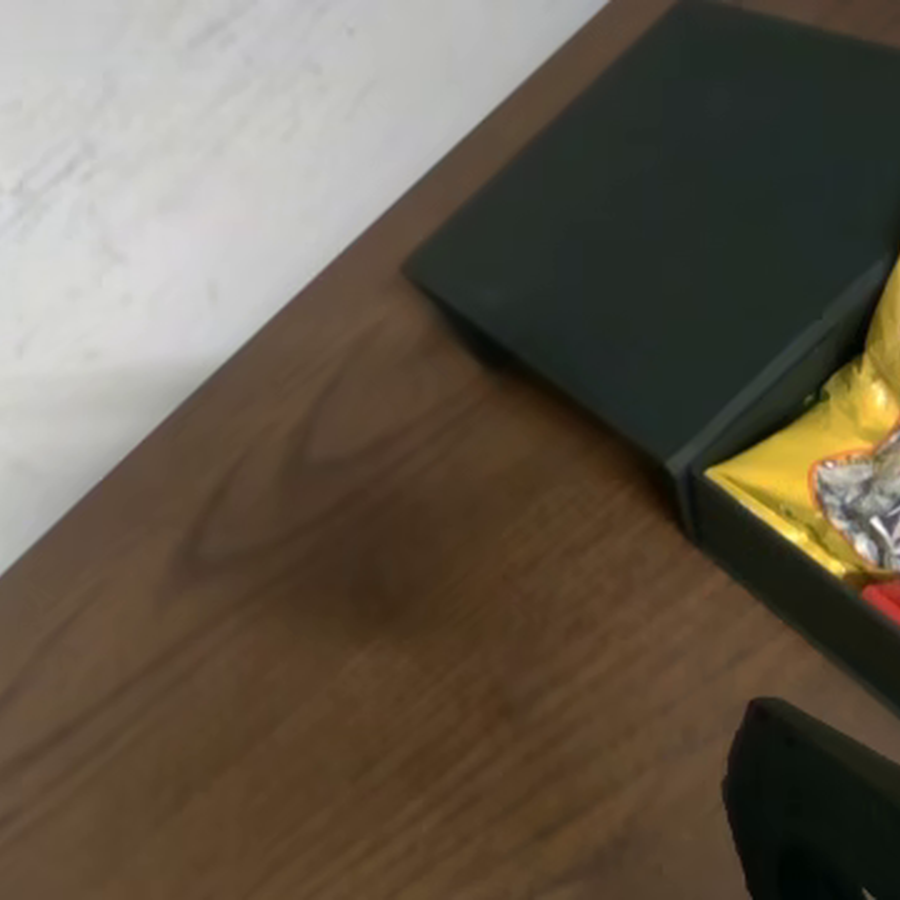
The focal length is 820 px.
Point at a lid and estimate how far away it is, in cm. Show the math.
Pixel: (673, 236)
Endpoints: (541, 374), (898, 50)
Apparent size = √((898 - 541)² + (374 - 50)²) = 482 px
Real size ≈ 19.5 cm
Distance from the camera = focal length · real size / apparent size = 820 · 19.5 / 482 = 33.2 cm
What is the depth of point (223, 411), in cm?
50.8
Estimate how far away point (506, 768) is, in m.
0.354
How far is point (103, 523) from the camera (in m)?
0.512
